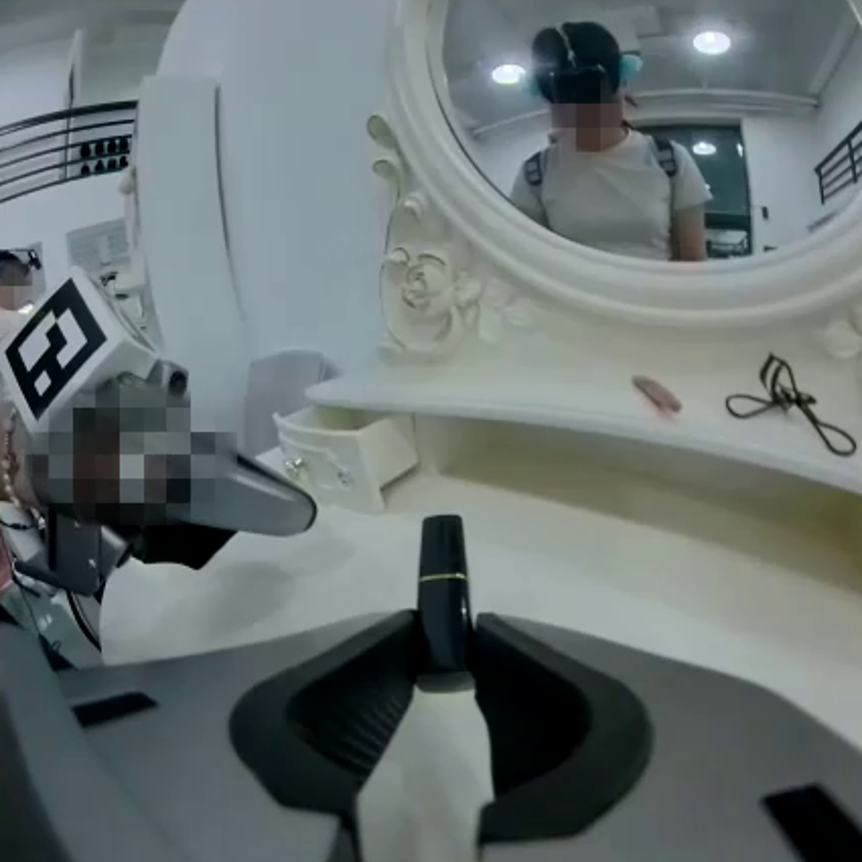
Which is more close to camera, the black lipstick tube or the pink stick?
[A] the pink stick
[B] the black lipstick tube
Answer: B
Need the black lipstick tube's length.
[A] 0.07 metres
[B] 0.04 metres
Answer: A
Can I get the width of the black lipstick tube?
[A] 0.01 metres
[B] 0.02 metres
[C] 0.04 metres
[D] 0.09 metres
Answer: B
How far off is the pink stick at (656, 392) from the black lipstick tube at (443, 589)?
[A] 0.09 metres
[B] 0.05 metres
[C] 0.35 metres
[D] 0.18 metres
Answer: D
